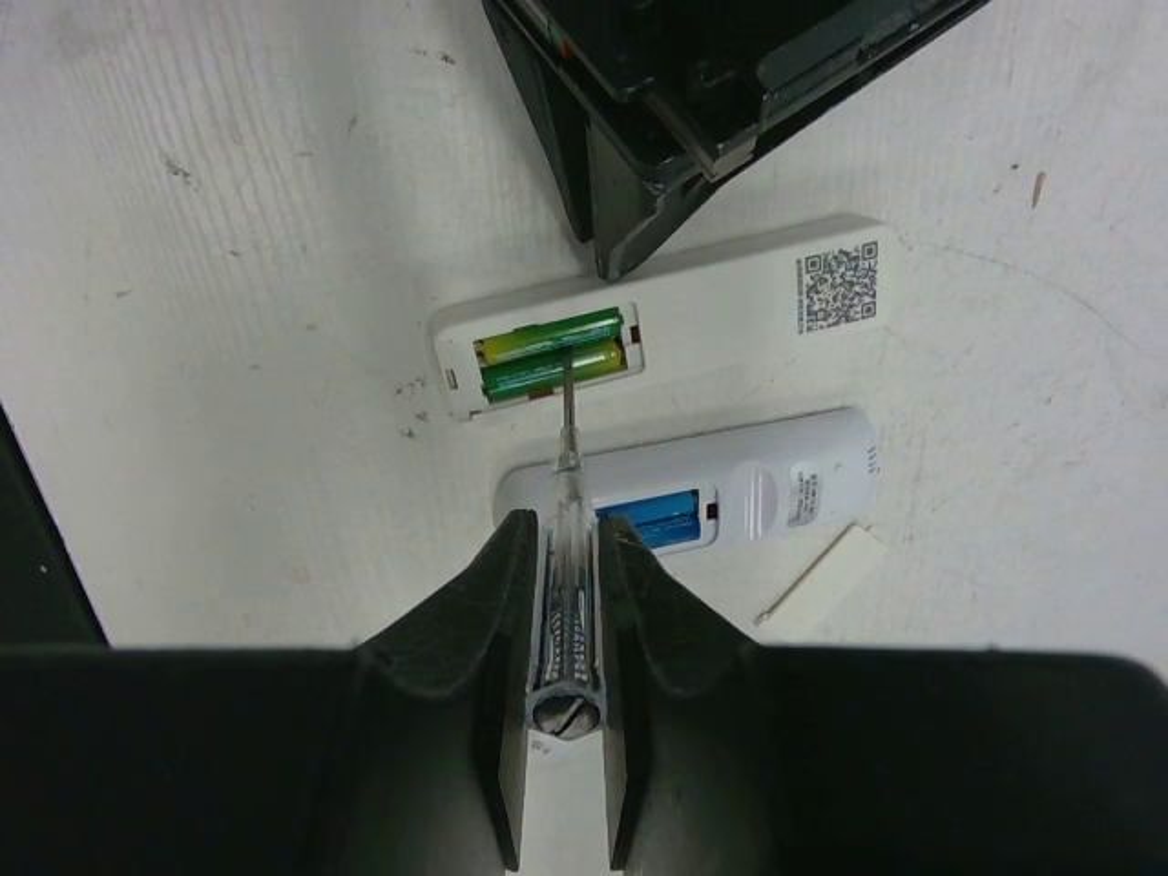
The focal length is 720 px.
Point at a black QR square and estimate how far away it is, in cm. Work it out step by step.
Location: (838, 291)
Edges: (837, 249), (839, 326)
Span in pixels = √((839 - 837)² + (326 - 249)²) = 77 px
True span ≈ 2.5 cm
Distance from the camera = focal length × true span / span in pixels = 720 × 2.5 / 77 = 23.4 cm
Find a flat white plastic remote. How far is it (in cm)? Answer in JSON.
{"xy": [730, 311], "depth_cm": 22.6}
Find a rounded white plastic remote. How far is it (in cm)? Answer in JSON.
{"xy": [791, 479], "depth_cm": 25.7}
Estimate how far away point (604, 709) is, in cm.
9.7
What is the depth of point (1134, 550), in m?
0.349
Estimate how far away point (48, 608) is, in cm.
23.8
